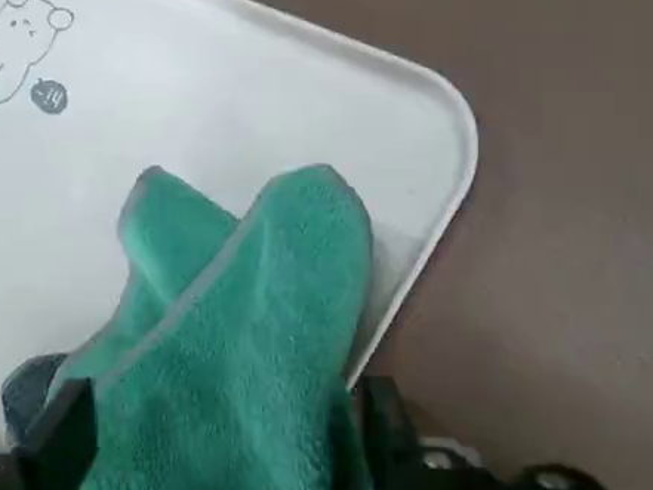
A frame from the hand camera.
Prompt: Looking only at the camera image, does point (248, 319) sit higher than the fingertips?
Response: Yes.

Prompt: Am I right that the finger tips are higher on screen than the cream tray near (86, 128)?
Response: No.

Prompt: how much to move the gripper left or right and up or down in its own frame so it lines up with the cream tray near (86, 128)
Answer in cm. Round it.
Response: It's 8cm left and 7cm up in the gripper's frame.

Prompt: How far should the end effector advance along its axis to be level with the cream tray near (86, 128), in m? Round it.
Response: 0.13m ahead.

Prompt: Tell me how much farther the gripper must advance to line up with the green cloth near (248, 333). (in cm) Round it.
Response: 1cm more.

